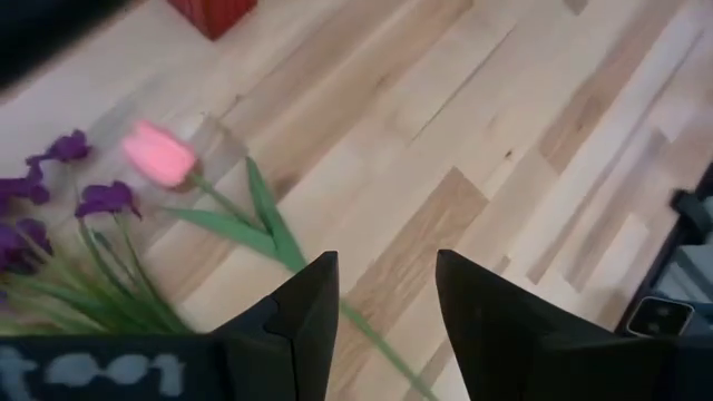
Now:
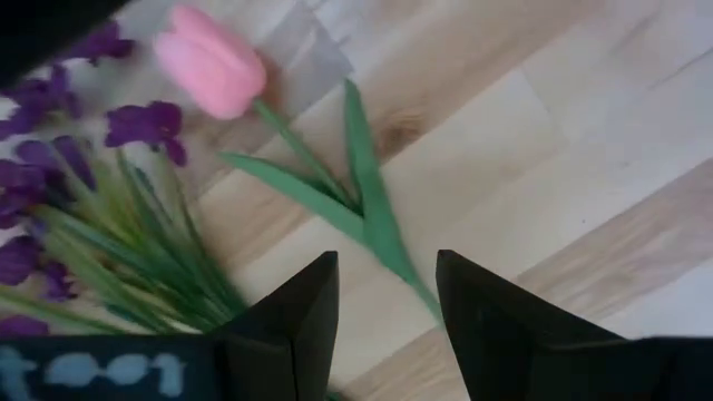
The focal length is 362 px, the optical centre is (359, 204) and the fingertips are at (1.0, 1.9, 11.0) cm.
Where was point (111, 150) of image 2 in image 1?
[76, 222]
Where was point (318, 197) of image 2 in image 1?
[239, 230]
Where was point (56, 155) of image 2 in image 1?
[20, 233]
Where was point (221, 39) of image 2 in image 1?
[167, 136]
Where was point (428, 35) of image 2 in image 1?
[290, 127]
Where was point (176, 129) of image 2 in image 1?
[130, 200]
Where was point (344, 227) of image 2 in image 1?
[261, 247]
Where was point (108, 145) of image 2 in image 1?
[77, 215]
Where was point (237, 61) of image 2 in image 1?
[180, 148]
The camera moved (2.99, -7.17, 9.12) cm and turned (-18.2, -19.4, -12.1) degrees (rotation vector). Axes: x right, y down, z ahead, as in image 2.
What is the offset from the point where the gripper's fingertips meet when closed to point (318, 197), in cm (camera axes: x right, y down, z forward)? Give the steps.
Match in image 1: (239, 230)
Lens distortion: small
With the camera's turn undone = (239, 230) rotated by (18.2, 19.4, 12.1) degrees = (373, 102)
Disparity in y = 102 - 197 = -95 px
Pixels from centre = 102 - 204 = -102 px
Depth = (focal length * move down - pixels from centre * move ahead) / disparity = (362 * (-7.17) - (-102) * 9.12) / (-95) = (-2595.54 - (-930.24)) / (-95) = -1665.3 / (-95) = 17.5 cm
Right of the camera = (x - centre x) * depth / focal length = (318 - 359) * 17.5 / 362 = -2.0 cm
Down from the camera = (y - centre y) * depth / focal length = (197 - 204) * 17.5 / 362 = -0.3 cm
From the fingertips = (right, down, depth) - fingertips = (-2.0, -0.3, 17.5) - (1.0, 1.9, 11.0) = (-3.0, -2.2, 6.5) cm
Between the fingers? no
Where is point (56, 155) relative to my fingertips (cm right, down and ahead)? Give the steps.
Match in image 1: (20, 233)
Lens distortion: small
With the camera's turn undone = (20, 233) rotated by (18.2, 19.4, 12.1) degrees = (202, 73)
Disparity in x = 202 - 56 = 146 px
Pixels from centre = 202 - 359 = -157 px
Depth = (focal length * move right - pixels from centre * move ahead) / disparity = (362 * 2.99 - (-157) * 9.12) / 146 = (1082.38 - (-1431.84)) / 146 = 2514.22 / 146 = 17.2 cm
Right of the camera ~ -14.6 cm
Down from the camera ~ -2.4 cm
From the fingertips = (right, down, depth) - fingertips = (-14.6, -2.4, 17.2) - (1.0, 1.9, 11.0) = (-15.6, -4.3, 6.2) cm
Between the fingers? no
